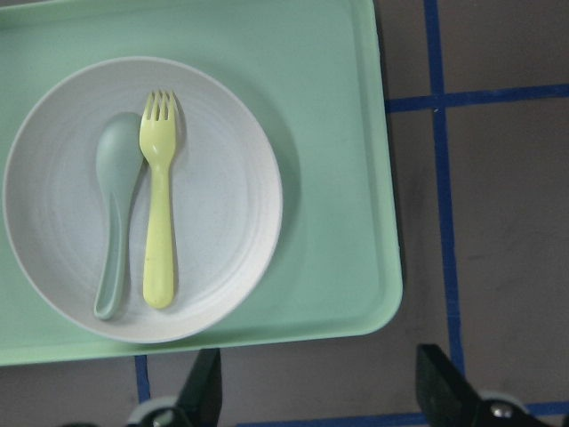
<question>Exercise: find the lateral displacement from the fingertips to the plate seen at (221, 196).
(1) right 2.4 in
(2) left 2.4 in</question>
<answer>2</answer>
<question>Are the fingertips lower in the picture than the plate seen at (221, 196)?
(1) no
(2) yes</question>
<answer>2</answer>
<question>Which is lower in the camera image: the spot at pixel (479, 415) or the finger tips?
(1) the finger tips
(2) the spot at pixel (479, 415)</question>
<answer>2</answer>
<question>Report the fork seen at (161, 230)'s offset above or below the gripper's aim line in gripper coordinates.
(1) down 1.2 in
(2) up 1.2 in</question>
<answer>2</answer>
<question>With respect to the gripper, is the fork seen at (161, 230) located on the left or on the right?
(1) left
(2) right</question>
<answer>1</answer>
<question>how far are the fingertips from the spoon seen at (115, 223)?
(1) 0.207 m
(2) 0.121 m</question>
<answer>1</answer>
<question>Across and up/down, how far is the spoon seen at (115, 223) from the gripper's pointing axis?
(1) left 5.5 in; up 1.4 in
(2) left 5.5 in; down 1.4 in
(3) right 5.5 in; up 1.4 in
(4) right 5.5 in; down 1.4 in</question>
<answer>1</answer>
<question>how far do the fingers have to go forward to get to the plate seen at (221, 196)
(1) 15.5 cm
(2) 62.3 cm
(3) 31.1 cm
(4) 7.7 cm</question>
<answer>1</answer>
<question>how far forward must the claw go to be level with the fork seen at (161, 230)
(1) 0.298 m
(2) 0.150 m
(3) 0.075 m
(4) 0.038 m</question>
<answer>2</answer>
